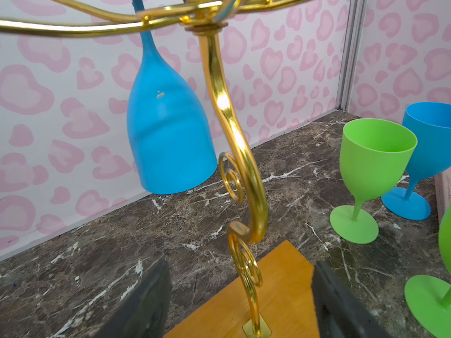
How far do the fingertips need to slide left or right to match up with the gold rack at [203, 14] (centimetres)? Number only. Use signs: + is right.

-1.2

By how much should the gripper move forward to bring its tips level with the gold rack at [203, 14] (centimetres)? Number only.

3.1

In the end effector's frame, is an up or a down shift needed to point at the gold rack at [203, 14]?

up

